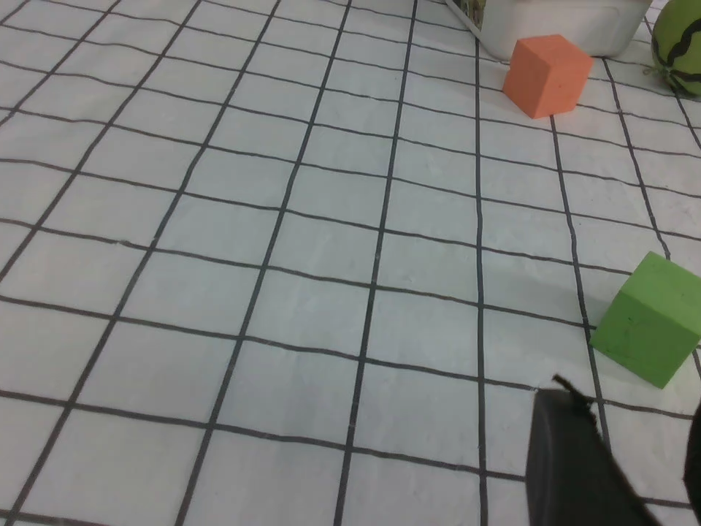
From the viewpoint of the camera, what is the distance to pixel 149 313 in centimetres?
26.3

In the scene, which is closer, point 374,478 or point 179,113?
point 374,478

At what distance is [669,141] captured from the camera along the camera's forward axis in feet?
1.40

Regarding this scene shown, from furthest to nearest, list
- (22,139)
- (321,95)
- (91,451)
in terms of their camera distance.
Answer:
(321,95)
(22,139)
(91,451)

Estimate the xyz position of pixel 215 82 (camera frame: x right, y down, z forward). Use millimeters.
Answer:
(-79, -106, 396)

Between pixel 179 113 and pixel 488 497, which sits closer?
pixel 488 497

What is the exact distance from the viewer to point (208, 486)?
0.21 metres

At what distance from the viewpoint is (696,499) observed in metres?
0.11

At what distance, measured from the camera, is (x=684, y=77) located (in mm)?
454

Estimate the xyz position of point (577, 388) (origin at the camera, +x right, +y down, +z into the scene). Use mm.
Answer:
(93, 51, 265)

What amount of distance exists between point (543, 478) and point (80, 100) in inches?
13.29

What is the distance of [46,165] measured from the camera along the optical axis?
32.1 centimetres

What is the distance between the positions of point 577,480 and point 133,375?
0.19 meters

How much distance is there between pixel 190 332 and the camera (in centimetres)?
25.9

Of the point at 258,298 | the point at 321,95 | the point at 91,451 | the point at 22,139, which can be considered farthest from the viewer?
the point at 321,95

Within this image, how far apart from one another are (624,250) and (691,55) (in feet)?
0.63

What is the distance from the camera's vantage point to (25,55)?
1.271ft

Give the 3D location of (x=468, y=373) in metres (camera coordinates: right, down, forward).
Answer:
(0.047, 0.045, 0.263)

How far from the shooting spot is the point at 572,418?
0.10 meters

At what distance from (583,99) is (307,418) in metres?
0.32

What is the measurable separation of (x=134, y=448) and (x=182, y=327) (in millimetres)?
54

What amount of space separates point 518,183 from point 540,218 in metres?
0.03

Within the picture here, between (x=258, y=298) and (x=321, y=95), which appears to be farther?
(x=321, y=95)
